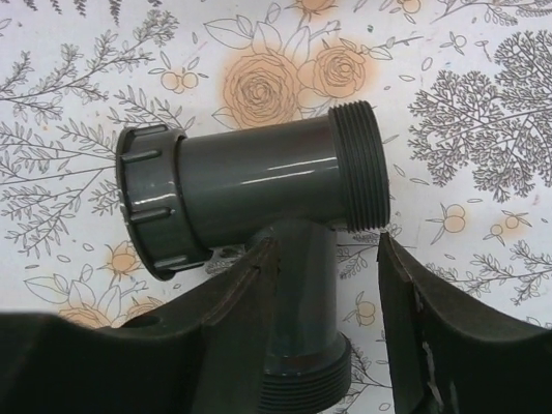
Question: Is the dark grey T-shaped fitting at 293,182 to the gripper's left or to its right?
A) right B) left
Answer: B

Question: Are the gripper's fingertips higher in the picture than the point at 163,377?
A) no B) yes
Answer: B

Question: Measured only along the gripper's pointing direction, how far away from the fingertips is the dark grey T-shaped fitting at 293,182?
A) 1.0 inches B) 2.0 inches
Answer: A

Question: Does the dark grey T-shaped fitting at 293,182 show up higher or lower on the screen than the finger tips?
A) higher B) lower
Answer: A

